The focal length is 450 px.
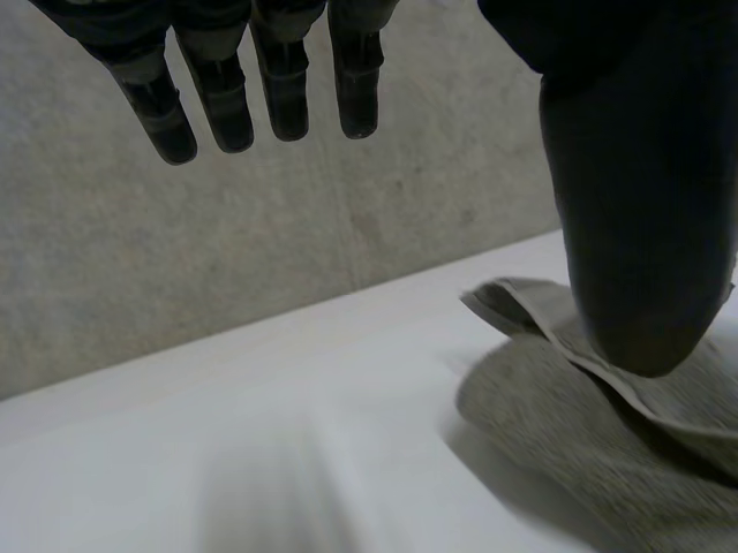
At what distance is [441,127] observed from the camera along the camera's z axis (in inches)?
28.27

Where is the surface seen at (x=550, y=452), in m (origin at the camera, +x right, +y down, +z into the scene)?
(0.101, 0.096, 0.252)

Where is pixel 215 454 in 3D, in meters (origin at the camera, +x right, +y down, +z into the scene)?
(-0.138, 0.155, 0.400)

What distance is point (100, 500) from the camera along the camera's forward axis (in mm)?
366

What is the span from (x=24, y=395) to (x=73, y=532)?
1.224 feet

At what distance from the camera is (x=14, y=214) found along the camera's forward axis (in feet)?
1.86

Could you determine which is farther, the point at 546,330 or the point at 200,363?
the point at 200,363

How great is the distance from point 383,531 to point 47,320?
1.836 ft

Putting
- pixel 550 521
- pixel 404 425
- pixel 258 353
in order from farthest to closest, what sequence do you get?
pixel 258 353 > pixel 404 425 > pixel 550 521

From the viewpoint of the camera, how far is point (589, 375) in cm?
27.9

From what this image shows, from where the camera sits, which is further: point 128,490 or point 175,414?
point 175,414

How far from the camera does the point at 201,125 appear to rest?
60.6 cm

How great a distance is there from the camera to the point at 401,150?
2.321 ft

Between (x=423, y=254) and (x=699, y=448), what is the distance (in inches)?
21.81

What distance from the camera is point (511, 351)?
1.058 ft

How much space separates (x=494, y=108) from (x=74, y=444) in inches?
28.76

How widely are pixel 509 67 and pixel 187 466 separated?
2.360 feet

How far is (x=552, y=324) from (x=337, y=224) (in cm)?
43.6

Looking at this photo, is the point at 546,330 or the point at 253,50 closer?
the point at 546,330

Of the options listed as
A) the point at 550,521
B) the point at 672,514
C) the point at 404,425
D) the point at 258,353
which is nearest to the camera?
the point at 672,514

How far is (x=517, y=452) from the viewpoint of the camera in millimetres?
263

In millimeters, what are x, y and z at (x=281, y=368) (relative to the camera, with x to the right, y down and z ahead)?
(-105, 105, 539)

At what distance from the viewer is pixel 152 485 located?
0.37m
